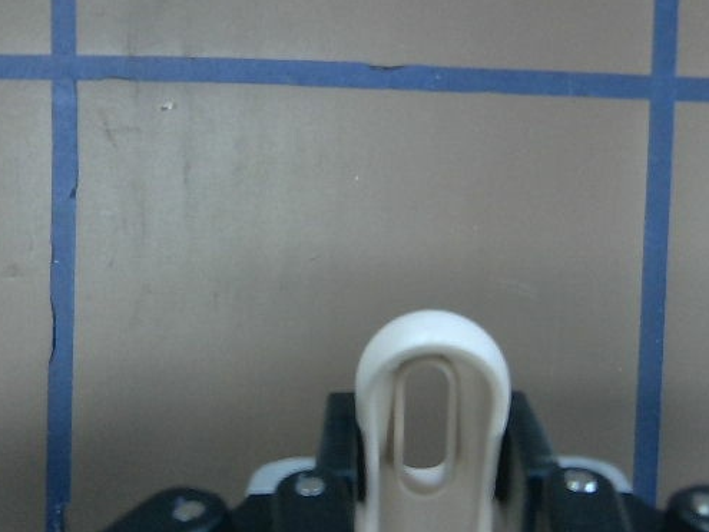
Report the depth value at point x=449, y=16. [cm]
around 27.4 cm
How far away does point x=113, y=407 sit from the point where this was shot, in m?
around 0.276 m
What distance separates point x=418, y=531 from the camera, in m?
around 0.162 m
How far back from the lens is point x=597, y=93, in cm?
around 27.0 cm
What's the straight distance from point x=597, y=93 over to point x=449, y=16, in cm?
around 6.9 cm
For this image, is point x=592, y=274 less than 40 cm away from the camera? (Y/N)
Y
